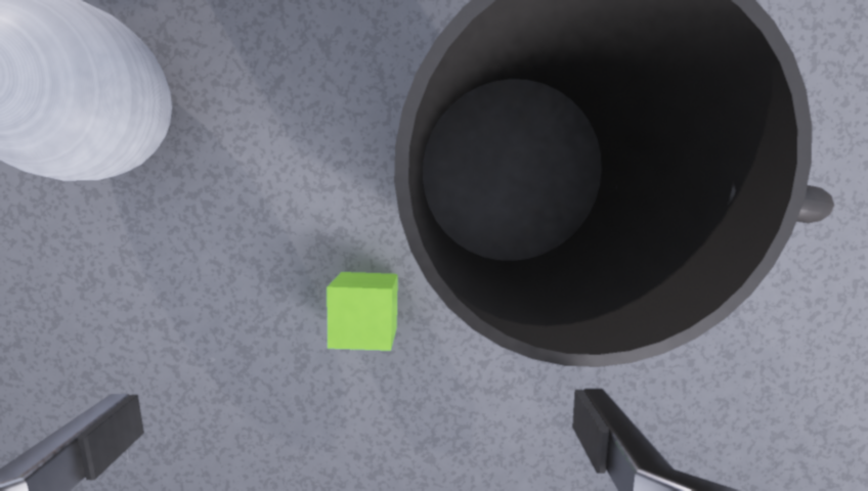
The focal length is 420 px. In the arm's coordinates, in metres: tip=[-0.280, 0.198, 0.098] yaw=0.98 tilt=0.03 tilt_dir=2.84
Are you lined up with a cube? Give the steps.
Cube: pixel (362, 311)
Spot straight below the gripper: (399, 283)
Gap right in the image ≈ -0.013 m
Gap up in the image ≈ -0.004 m
Image right, in the arm's axes = (cos(yaw), sin(yaw)) = (cos(0.98), sin(0.98)) = (0.557, 0.830)
Image up, in the arm's axes = (-sin(yaw), cos(yaw)) = (-0.830, 0.557)
Move = gap right × image right + gap up × image up = -0.013 × (0.557, 0.830) + (-0.004) × (-0.830, 0.557) = (-0.004, -0.013) m
Goal = tip + move = (-0.280, 0.198) + (-0.004, -0.013) = (-0.284, 0.185) m
Length of the move = √((-0.004)² + (-0.013)²) = 0.014 m
Lined up (within 0.02 m)? 0.014 < 0.02, so yes
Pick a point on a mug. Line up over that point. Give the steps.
Mug: pixel (603, 170)
Spot straight below the gripper: (399, 283)
Gap right in the image ≈ 0.094 m
Gap up in the image ≈ 0.055 m
Image right, in the arm's axes = (cos(yaw), sin(yaw)) = (cos(0.98), sin(0.98)) = (0.557, 0.830)
Image up, in the arm's axes = (-sin(yaw), cos(yaw)) = (-0.830, 0.557)
Move = gap right × image right + gap up × image up = 0.094 × (0.557, 0.830) + 0.055 × (-0.830, 0.557) = (0.007, 0.109) m
Goal = tip + move = (-0.280, 0.198) + (0.007, 0.109) = (-0.273, 0.307) m
Length of the move = √(0.007² + 0.109²) = 0.109 m
Already lined up (within 0.02 m)? 0.109 ≥ 0.02, so no
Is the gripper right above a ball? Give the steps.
Ball: pixel (77, 91)
Spot straight below the gripper: (399, 283)
Gap right in the image ≈ -0.098 m
Gap up in the image ≈ 0.081 m
Image right, in the arm's axes = (cos(yaw), sin(yaw)) = (cos(0.98), sin(0.98)) = (0.557, 0.830)
Image up, in the arm's axes = (-sin(yaw), cos(yaw)) = (-0.830, 0.557)
Move = gap right × image right + gap up × image up = -0.098 × (0.557, 0.830) + 0.081 × (-0.830, 0.557) = (-0.122, -0.036) m
Goal = tip + move = (-0.280, 0.198) + (-0.122, -0.036) = (-0.402, 0.162) m
Length of the move = √((-0.122)² + (-0.036)²) = 0.127 m
Lined up (within 0.02 m)? 0.127 ≥ 0.02, so no
